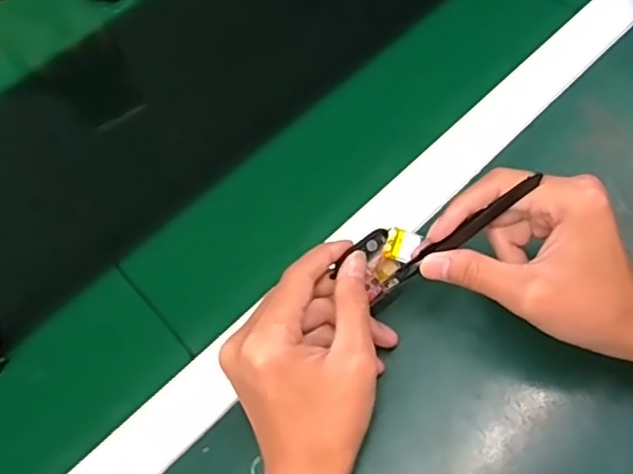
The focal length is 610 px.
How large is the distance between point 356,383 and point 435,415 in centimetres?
7.3

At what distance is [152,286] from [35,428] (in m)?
0.116

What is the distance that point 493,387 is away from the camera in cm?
37.0

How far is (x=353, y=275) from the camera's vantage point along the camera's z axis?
355 mm

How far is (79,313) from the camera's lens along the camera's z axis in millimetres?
442

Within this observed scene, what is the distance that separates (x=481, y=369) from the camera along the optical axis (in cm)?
37.5

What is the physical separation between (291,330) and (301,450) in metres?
0.060

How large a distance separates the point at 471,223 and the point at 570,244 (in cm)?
5.4

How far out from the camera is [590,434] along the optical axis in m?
0.349

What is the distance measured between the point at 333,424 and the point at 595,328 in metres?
0.145

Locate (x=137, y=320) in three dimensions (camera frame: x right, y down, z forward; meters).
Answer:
(-0.117, 0.056, 0.437)

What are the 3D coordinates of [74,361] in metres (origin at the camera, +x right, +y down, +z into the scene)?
(-0.155, 0.082, 0.435)

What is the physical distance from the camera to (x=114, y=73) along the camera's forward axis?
43.36 inches

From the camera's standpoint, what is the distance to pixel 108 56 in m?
1.096

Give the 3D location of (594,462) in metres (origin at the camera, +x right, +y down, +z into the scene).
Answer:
(0.164, 0.132, 0.342)

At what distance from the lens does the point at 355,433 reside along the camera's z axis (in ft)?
1.063

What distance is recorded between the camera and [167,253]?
1.445 feet

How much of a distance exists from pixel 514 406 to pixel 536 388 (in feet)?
0.060
